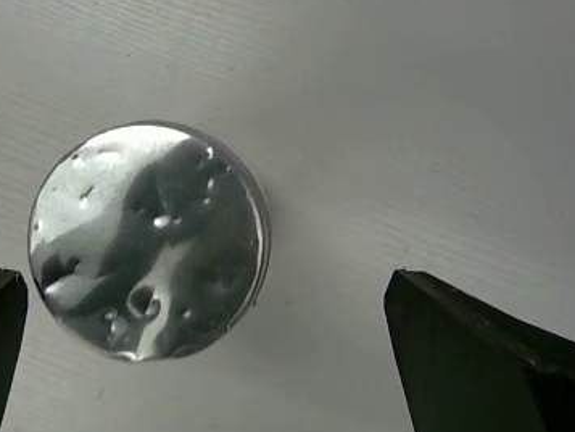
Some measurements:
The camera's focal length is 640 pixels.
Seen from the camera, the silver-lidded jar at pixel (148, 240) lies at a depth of 15 centimetres.
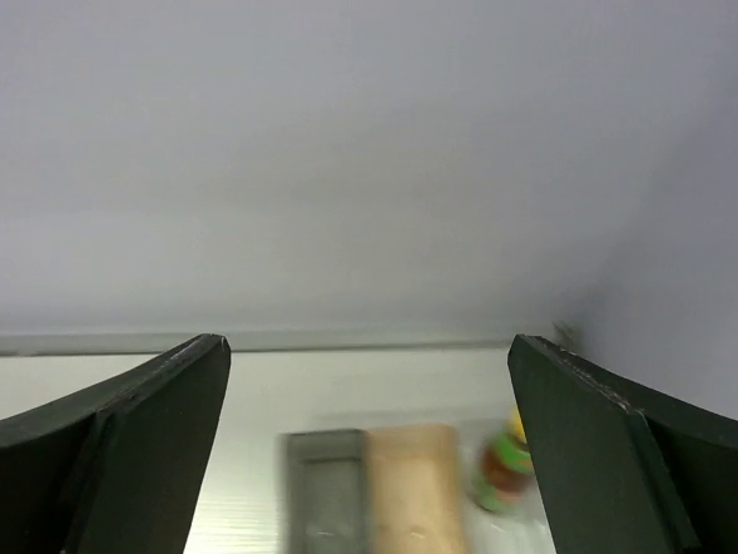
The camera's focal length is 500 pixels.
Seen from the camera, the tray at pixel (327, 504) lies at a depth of 50 centimetres.
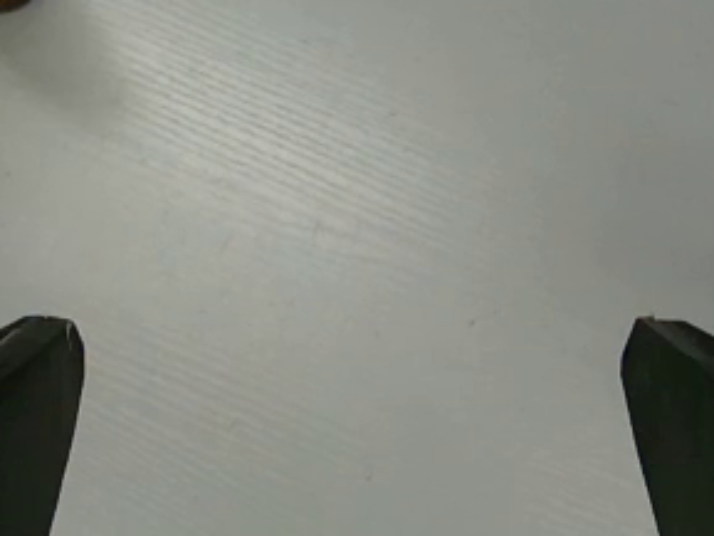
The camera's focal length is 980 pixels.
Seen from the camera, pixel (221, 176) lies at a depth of 39 centimetres.
